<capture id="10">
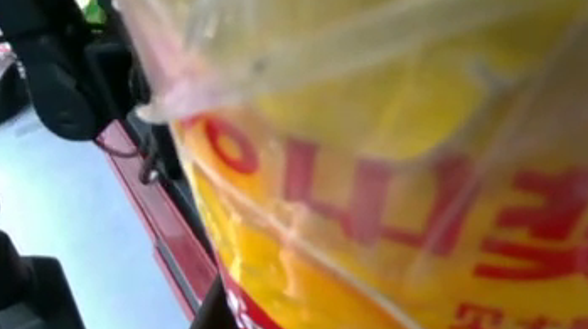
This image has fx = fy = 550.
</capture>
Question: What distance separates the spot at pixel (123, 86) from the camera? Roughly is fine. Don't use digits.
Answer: Forty-three centimetres.

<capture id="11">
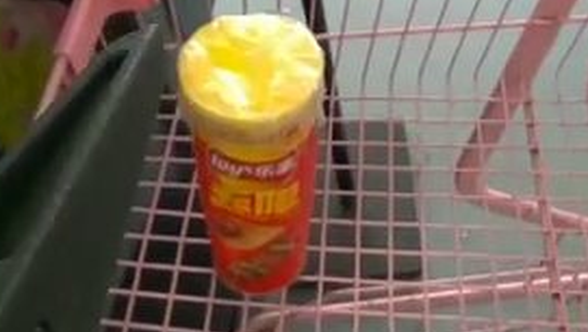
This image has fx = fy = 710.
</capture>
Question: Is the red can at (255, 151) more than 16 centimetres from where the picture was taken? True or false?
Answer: True.

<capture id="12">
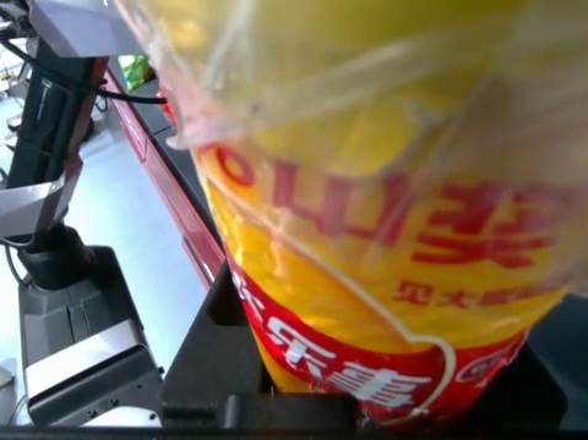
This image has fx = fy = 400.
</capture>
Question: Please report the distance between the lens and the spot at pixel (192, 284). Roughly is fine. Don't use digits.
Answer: One hundred sixty-four centimetres.

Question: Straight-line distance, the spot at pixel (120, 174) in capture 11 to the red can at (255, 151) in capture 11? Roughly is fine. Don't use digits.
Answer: Twenty-four centimetres.

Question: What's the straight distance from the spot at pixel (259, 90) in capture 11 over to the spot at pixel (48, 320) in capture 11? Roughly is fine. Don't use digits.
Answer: Twenty-five centimetres.

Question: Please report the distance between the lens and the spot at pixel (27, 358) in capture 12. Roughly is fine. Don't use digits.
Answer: Forty-nine centimetres.

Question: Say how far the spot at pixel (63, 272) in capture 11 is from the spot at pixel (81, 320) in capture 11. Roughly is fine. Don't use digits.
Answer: One centimetre.

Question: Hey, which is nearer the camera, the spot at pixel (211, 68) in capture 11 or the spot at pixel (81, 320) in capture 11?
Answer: The spot at pixel (81, 320) in capture 11.

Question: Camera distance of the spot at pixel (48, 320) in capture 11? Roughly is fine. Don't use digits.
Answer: Nine centimetres.

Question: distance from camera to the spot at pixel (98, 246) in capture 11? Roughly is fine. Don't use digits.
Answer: Ten centimetres.

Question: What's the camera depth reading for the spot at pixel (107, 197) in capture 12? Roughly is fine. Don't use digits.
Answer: Two hundred thirty-two centimetres.

